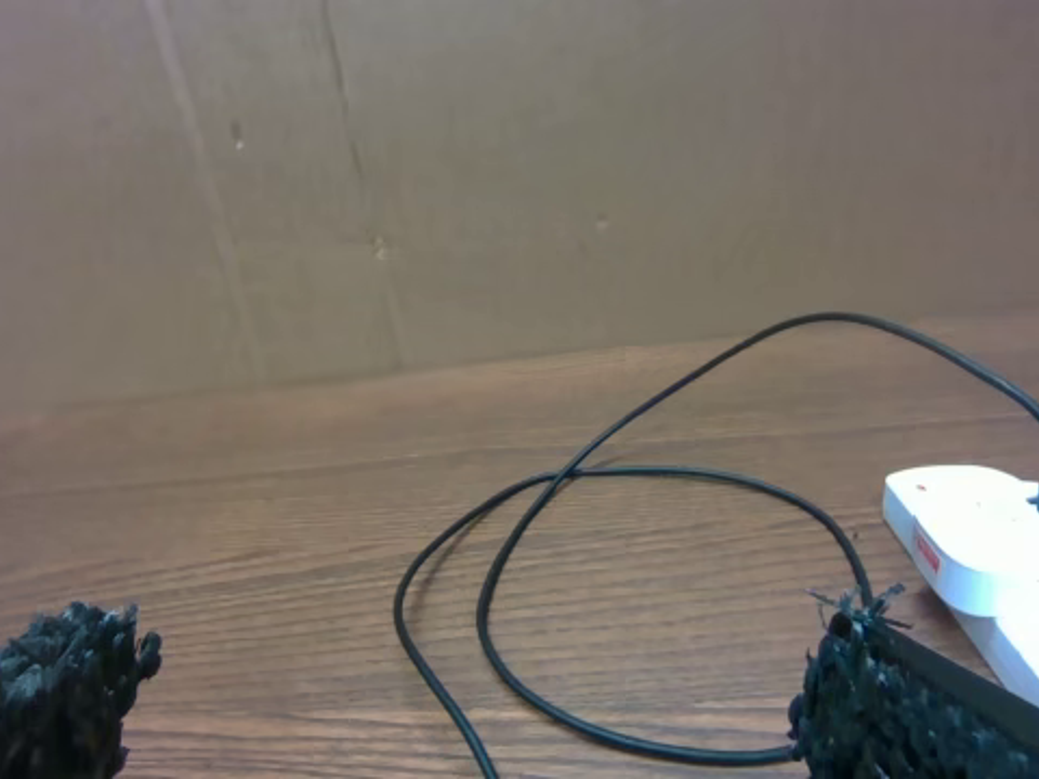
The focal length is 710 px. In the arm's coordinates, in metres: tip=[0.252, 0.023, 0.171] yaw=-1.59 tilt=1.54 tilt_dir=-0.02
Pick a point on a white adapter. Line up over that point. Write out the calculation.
White adapter: at (1029, 572)
Where the gripper would land: below the image
Gap right in the image ~ 0.186 m
Gap up in the image ~ 0.135 m
Image right, in the arm's axes = (cos(yaw), sin(yaw)) = (cos(-1.59), sin(-1.59)) = (-0.019, -1.000)
Image up, in the arm's axes = (-sin(yaw), cos(yaw)) = (1.000, -0.019)
Move = gap right * image right + gap up * image up = 0.186 * (-0.019, -1.000) + 0.135 * (1.000, -0.019) = (0.131, -0.189) m
New position = tip + move = (0.252, 0.023) + (0.131, -0.189) = (0.383, -0.166) m
Distance to move = sqrt(0.131**2 + (-0.189)**2) = 0.230 m
Lined up to begin with (within 0.02 m)? 0.230 >= 0.02, so no
